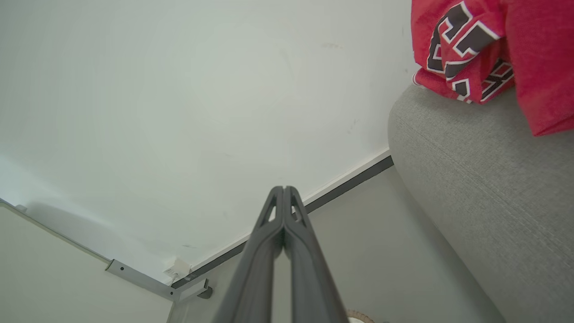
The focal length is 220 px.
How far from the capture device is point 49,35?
490 mm

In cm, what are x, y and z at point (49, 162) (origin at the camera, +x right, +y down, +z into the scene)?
(-78.4, -5.7, 69.7)

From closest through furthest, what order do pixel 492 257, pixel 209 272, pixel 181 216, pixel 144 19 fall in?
pixel 492 257
pixel 144 19
pixel 181 216
pixel 209 272

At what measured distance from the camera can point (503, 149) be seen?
19.4 cm

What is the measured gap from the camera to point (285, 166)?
720mm

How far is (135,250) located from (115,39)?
2.733 feet

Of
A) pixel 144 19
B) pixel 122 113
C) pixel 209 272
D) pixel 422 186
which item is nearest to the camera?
pixel 422 186

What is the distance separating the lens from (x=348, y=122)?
637 millimetres

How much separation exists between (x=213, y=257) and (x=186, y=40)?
0.824 m

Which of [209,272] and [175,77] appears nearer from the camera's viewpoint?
[175,77]

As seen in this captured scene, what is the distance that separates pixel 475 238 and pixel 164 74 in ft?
2.281

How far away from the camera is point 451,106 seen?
26.3 cm

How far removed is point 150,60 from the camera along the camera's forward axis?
0.537 m

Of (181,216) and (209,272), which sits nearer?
(181,216)

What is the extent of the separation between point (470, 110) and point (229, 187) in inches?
26.48

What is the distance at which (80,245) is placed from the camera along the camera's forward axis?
0.738 metres

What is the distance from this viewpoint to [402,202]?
0.615 meters

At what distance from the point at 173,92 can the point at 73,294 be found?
70.0cm

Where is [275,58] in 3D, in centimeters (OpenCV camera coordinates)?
(-2.4, -30.2, 53.9)

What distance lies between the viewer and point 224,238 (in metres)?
0.915

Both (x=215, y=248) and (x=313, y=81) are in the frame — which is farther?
(x=215, y=248)

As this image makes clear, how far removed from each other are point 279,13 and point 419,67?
37.4 centimetres

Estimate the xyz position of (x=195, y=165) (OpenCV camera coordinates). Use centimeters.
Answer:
(-29.0, -4.7, 71.3)
